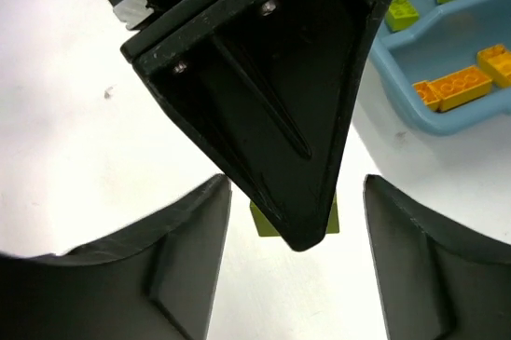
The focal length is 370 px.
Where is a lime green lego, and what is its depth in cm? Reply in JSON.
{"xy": [403, 15], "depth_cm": 45.7}
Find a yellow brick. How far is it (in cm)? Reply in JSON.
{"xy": [467, 85], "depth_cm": 41.2}
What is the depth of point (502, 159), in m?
0.396
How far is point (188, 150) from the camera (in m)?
0.412
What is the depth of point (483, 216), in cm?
36.8
